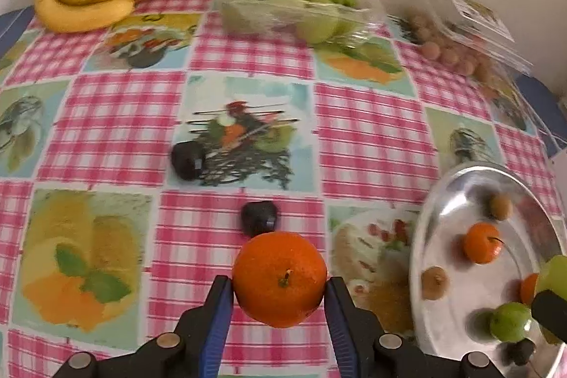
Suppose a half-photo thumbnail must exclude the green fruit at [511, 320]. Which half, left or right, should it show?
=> left
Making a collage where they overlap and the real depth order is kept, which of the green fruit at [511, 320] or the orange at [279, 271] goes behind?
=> the green fruit
